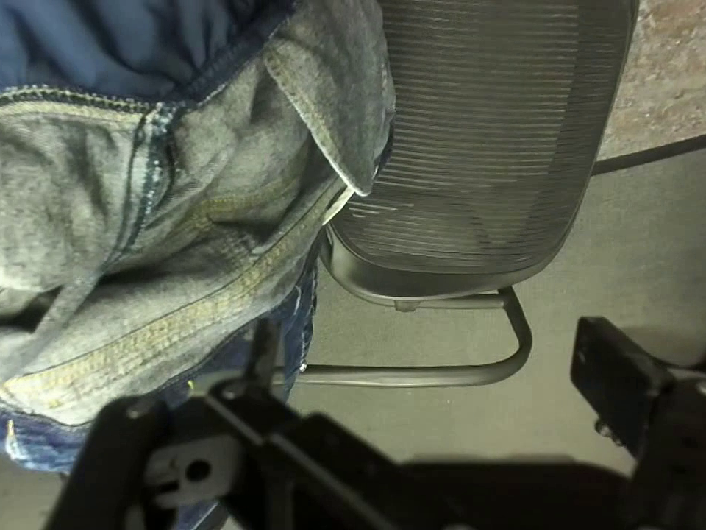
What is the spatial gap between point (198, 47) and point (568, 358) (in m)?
1.654

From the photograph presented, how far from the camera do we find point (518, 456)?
1.890m

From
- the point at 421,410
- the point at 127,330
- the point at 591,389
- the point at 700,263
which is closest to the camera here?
the point at 591,389

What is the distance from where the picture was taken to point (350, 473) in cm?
8.4

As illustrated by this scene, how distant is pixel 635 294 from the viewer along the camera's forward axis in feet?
5.140

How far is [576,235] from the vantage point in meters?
1.453

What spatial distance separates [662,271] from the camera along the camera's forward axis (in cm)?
153.4

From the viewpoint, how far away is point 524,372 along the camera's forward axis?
5.528 feet

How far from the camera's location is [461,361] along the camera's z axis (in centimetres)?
165.8

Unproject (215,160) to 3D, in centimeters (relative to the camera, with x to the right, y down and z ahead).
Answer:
(-6.4, -4.8, 24.8)

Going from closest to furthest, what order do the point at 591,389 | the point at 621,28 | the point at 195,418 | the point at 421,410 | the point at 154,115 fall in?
the point at 195,418
the point at 591,389
the point at 154,115
the point at 621,28
the point at 421,410

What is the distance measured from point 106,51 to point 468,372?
2.025 ft

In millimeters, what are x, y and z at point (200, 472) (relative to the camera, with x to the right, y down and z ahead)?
(-32, 44, 113)

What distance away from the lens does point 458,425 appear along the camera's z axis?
178.9 cm

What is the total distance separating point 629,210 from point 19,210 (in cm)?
150.7

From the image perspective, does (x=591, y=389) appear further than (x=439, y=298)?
No

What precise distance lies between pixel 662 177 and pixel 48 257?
1514mm

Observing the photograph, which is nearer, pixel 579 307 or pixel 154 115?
pixel 154 115

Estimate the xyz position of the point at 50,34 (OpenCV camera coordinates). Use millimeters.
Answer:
(-111, -84, 192)

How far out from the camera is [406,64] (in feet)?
2.444

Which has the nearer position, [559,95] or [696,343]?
[559,95]

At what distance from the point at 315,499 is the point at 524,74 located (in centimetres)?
79.6

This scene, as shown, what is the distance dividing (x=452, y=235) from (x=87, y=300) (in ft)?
2.249
